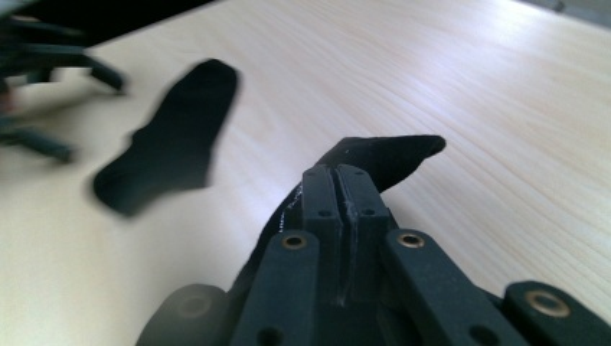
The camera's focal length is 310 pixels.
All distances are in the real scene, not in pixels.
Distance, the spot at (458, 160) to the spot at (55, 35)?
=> about 378 mm
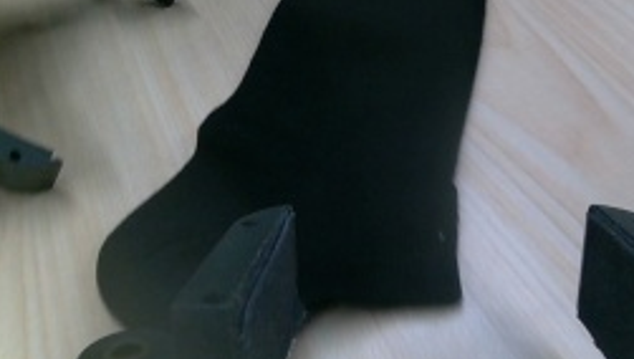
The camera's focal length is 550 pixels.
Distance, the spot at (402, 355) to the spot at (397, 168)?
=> about 57 mm
